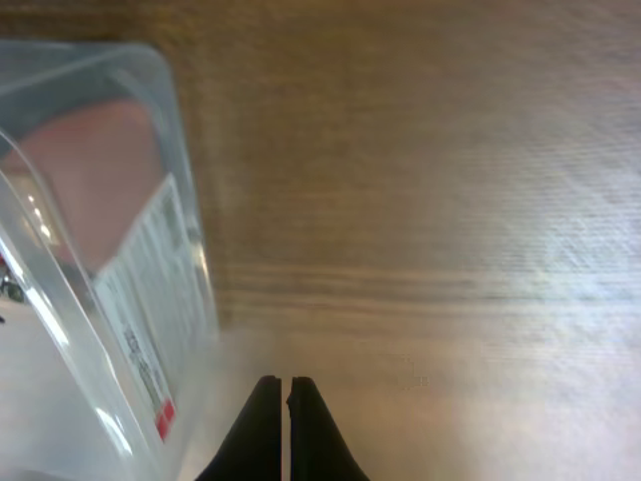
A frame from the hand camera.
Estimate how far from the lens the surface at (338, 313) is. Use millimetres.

218 millimetres

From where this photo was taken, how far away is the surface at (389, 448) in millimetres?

285 millimetres

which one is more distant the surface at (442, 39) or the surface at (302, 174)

the surface at (302, 174)

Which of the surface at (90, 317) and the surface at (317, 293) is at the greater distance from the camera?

the surface at (317, 293)

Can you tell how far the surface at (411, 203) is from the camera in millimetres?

175 millimetres

